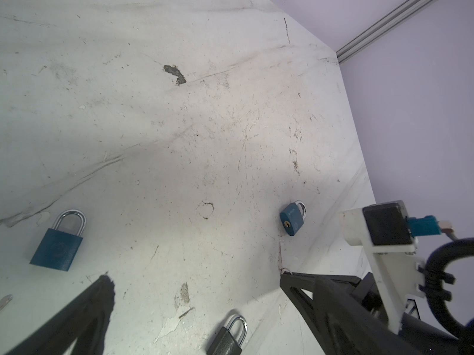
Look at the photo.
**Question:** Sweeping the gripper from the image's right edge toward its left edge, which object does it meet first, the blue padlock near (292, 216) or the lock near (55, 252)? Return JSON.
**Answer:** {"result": "the blue padlock"}

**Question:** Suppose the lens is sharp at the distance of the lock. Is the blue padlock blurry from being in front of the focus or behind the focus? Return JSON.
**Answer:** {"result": "behind the focus"}

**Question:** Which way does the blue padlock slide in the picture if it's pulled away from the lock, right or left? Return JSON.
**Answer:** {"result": "right"}

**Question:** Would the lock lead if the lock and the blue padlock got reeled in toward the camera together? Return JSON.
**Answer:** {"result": "yes"}

